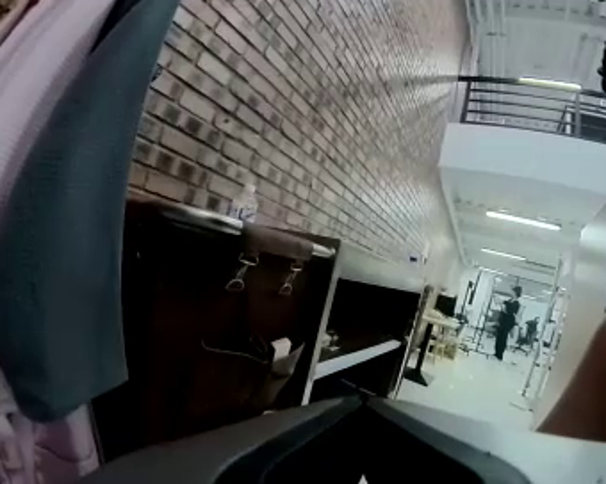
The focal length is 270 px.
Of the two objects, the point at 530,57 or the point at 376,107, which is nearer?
the point at 376,107

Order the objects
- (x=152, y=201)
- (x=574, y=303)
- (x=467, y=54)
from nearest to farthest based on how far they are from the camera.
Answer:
(x=152, y=201)
(x=574, y=303)
(x=467, y=54)

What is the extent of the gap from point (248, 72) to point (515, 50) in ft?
16.813

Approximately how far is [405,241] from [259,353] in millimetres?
2310

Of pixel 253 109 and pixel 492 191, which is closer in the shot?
pixel 253 109

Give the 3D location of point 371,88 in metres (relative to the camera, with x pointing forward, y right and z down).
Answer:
(1.423, 0.360, -0.896)

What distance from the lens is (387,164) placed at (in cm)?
178.3

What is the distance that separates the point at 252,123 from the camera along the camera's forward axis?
88.4 cm

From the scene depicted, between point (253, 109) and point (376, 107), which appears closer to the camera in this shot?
point (253, 109)

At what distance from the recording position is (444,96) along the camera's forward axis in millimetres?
2659

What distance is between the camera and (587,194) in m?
1.950

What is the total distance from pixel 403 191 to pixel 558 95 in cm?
290.6

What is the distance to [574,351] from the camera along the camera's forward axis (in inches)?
41.31

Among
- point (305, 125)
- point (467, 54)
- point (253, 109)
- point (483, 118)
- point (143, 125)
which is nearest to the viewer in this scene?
point (143, 125)

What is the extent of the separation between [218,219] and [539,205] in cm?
403.7

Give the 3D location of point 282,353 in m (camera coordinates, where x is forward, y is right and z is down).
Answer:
(0.422, -0.038, 0.180)

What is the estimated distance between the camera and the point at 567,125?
88.42 inches

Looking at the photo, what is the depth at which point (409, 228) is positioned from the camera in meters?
2.495

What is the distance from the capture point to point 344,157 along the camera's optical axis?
53.49 inches

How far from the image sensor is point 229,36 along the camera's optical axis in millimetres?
733

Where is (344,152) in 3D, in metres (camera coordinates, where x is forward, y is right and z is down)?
(1.341, 0.202, -0.462)

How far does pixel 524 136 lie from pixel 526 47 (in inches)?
96.80

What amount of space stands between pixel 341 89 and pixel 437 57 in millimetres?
1945
